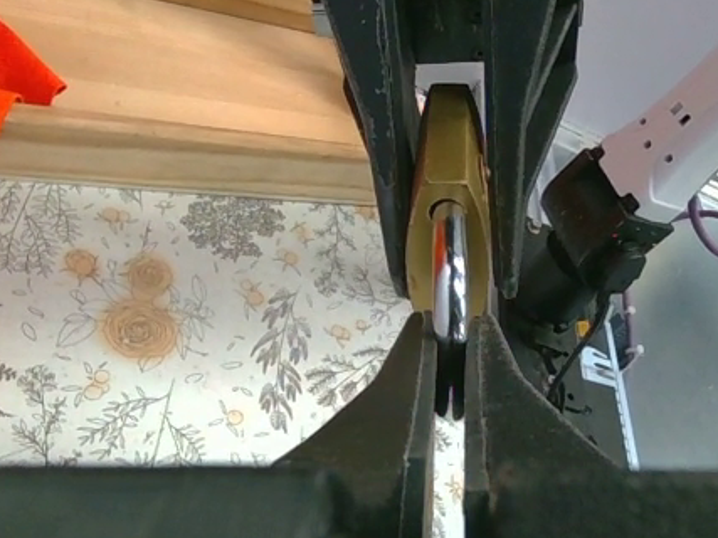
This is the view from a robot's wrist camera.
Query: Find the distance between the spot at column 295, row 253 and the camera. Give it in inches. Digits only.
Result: 21.2
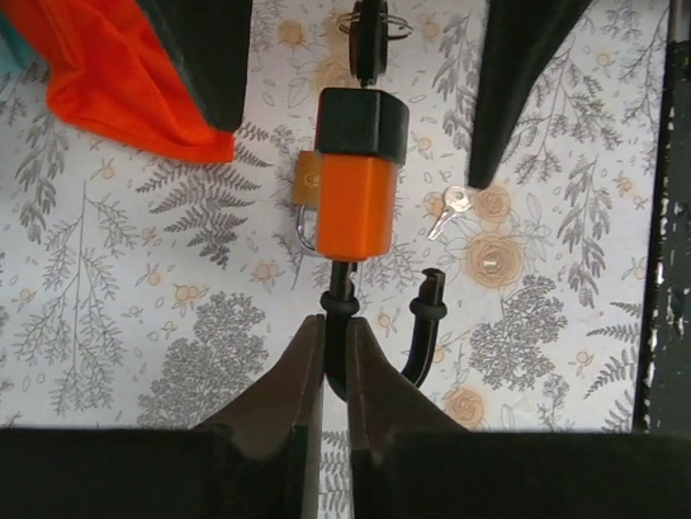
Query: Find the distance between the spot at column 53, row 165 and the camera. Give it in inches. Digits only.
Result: 16.1
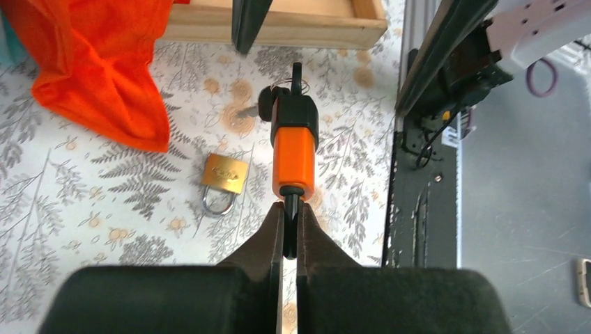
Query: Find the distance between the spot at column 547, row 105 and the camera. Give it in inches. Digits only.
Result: 24.7
